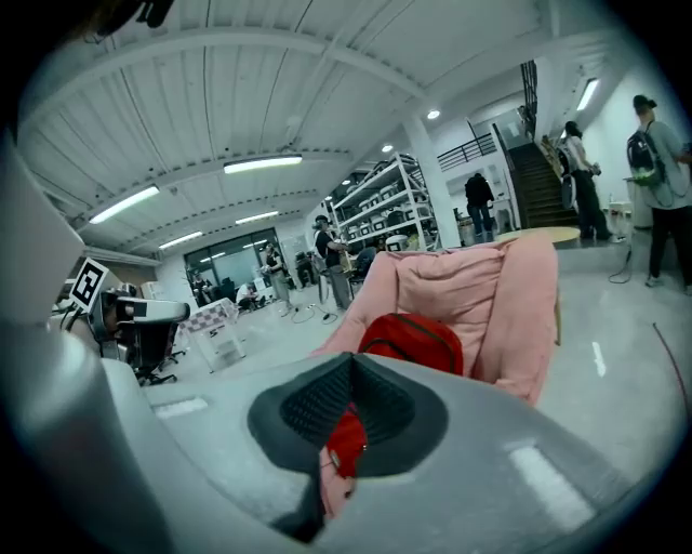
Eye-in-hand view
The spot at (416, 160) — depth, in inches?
86.9 inches
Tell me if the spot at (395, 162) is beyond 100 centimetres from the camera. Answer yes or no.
yes
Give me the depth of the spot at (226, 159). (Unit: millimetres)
1935 millimetres
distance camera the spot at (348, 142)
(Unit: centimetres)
276.0 centimetres
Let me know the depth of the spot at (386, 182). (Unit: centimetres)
260.7 centimetres
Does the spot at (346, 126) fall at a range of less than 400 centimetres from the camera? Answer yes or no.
yes
